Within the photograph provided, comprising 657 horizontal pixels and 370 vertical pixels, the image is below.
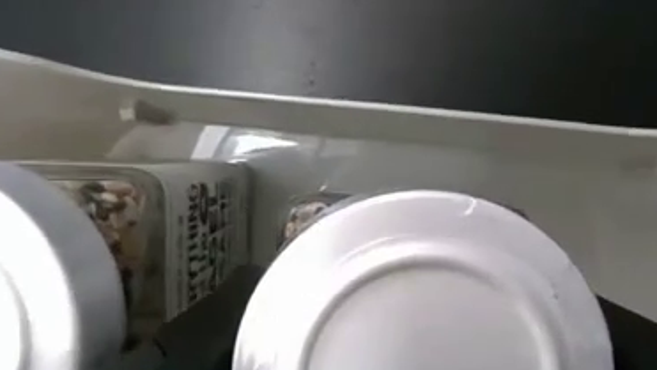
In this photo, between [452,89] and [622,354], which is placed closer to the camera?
[622,354]

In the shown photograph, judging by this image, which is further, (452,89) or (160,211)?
(452,89)

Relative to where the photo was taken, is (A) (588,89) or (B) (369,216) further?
(A) (588,89)

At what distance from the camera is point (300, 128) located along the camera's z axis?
6.95 inches

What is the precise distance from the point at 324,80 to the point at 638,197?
100mm

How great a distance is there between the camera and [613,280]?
169mm

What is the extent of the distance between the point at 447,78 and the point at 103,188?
0.12 m

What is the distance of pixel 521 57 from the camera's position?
0.17 meters

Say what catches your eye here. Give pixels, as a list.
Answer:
- white bin [475, 135]

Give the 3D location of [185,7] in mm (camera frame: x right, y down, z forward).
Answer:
(-46, -57, 186)

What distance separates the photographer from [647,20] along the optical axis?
0.561 feet

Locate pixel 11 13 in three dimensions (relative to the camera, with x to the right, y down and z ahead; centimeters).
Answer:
(-10.6, -5.7, 19.2)

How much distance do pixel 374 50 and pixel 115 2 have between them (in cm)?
8.6

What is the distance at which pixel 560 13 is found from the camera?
17.4 cm

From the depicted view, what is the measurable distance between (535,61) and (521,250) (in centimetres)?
12.2

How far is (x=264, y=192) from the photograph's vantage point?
0.598 ft

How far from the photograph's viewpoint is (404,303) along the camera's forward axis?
6.7 centimetres

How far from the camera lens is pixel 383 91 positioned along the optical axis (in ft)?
0.59
